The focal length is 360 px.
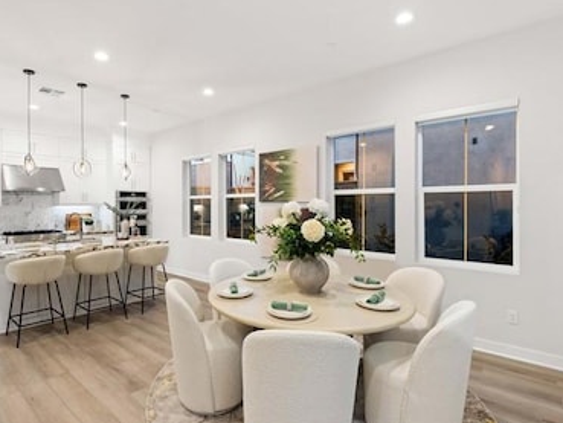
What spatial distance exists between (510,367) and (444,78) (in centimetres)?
264

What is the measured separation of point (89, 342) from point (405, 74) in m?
4.22

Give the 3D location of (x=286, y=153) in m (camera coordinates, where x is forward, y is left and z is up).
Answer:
(4.94, -0.01, 0.79)

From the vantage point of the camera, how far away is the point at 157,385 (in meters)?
2.62

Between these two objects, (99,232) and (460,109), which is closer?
(460,109)

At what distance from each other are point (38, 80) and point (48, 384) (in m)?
3.48

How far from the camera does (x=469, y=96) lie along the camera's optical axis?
3.59 m

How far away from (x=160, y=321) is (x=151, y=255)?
2.67 feet

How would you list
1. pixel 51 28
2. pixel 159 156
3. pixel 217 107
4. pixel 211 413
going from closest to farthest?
1. pixel 211 413
2. pixel 51 28
3. pixel 217 107
4. pixel 159 156

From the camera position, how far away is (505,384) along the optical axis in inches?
116

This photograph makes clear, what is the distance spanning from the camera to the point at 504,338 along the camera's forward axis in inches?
136

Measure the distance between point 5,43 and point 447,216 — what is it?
4591mm

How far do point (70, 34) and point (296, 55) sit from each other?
2163 millimetres

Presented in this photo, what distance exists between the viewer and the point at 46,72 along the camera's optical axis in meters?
3.83

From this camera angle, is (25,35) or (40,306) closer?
(25,35)

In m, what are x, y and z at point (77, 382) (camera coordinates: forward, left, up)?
(2.60, 1.59, -1.31)

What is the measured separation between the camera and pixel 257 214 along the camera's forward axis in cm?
529

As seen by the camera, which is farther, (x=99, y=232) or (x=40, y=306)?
(x=99, y=232)

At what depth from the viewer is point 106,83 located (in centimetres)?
427

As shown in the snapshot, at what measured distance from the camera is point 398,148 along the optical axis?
398 centimetres

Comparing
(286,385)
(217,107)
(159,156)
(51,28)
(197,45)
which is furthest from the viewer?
(159,156)

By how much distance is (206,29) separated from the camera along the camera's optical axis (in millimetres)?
3129

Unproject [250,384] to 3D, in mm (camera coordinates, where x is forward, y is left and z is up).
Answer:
(1596, 150, -762)
